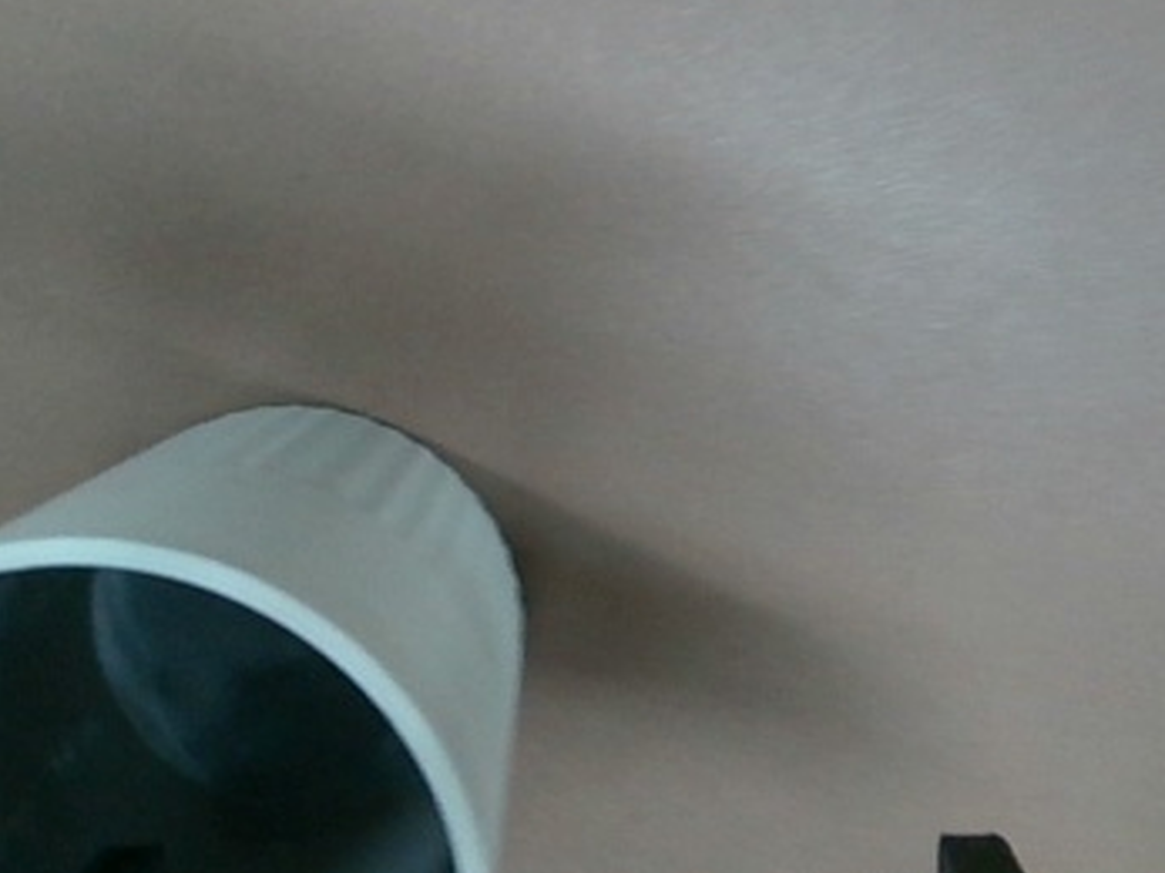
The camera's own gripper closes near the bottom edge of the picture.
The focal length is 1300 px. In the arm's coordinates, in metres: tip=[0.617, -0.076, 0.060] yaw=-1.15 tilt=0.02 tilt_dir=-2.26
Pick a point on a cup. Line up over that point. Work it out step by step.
Cup: at (236, 656)
Where the gripper would land: (573, 694)
Gap right in the image ≈ -0.055 m
Gap up in the image ≈ 0.010 m
Image right, in the arm's axes = (cos(yaw), sin(yaw)) = (cos(-1.15), sin(-1.15)) = (0.408, -0.913)
Image up, in the arm's axes = (-sin(yaw), cos(yaw)) = (0.913, 0.408)
Move = gap right × image right + gap up × image up = -0.055 × (0.408, -0.913) + 0.010 × (0.913, 0.408) = (-0.013, 0.054) m
Target = tip + move = (0.617, -0.076) + (-0.013, 0.054) = (0.604, -0.022) m
Distance to move = √((-0.013)² + 0.054²) = 0.056 m
Lined up to begin with (within 0.02 m)? 0.056 ≥ 0.02, so no
